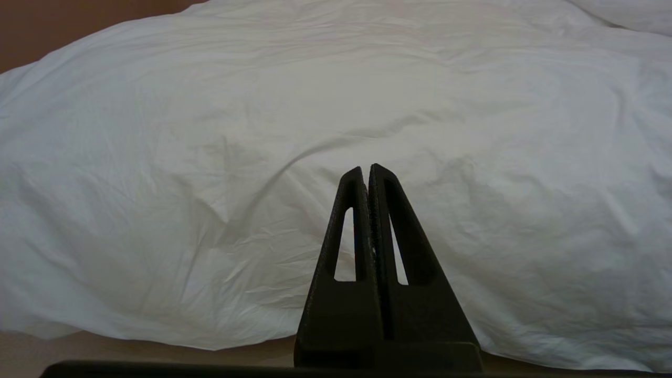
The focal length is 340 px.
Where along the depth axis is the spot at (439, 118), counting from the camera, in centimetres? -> 44.8
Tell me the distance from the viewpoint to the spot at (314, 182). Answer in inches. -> 16.5
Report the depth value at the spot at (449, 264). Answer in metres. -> 0.457
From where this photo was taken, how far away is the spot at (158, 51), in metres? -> 0.546
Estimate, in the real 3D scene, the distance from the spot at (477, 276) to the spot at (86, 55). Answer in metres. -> 0.692
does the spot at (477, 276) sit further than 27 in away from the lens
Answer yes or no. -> no
